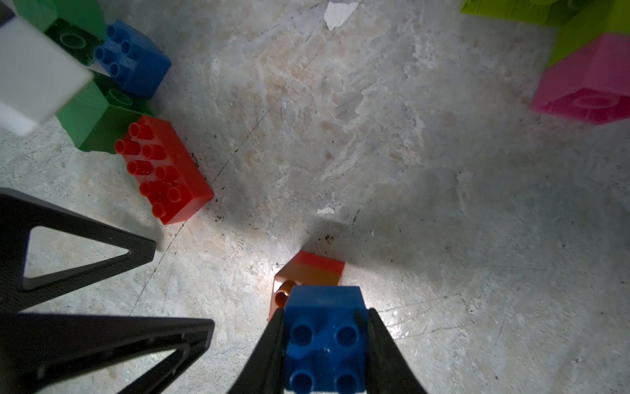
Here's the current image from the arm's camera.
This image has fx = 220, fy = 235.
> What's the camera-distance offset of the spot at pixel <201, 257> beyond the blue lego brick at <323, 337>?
80mm.
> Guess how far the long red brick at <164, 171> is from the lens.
144mm.
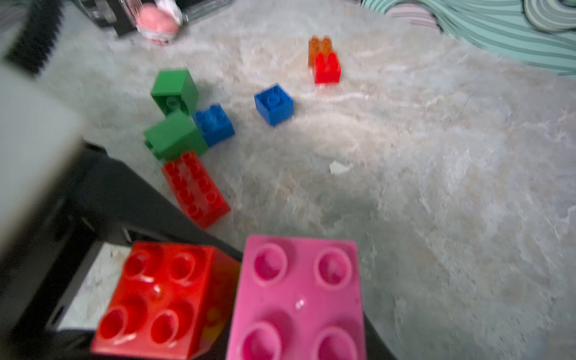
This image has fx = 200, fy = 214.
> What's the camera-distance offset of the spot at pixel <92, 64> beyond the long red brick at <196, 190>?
90mm.
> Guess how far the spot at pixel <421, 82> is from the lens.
280mm.
